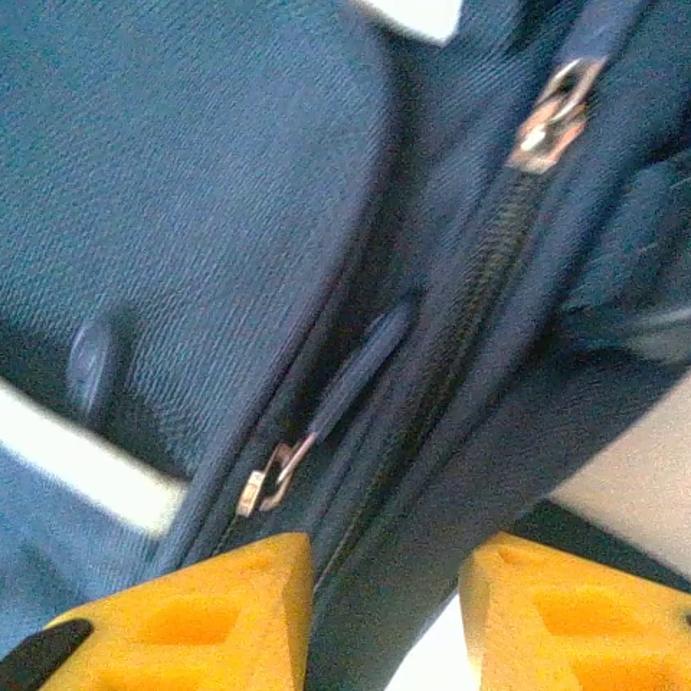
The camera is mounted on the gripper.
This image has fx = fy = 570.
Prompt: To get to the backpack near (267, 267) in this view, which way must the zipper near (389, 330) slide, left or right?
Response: left

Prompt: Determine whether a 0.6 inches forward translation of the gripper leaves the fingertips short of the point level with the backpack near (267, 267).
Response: yes

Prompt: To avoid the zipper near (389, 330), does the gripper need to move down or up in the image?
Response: down

